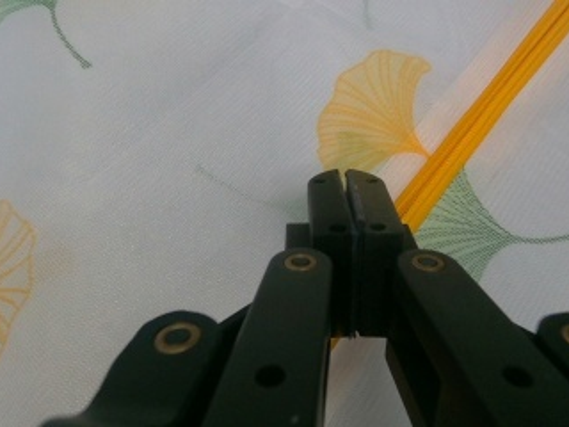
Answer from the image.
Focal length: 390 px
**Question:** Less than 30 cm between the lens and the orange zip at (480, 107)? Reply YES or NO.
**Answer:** YES.

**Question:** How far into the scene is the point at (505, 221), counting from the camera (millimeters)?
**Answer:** 108

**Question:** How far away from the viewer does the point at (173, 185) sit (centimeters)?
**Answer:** 11.7

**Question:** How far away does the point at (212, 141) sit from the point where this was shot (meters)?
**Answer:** 0.120

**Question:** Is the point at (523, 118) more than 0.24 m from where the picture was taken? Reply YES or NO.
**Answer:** NO.

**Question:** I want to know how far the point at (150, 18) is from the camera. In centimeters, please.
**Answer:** 13.3

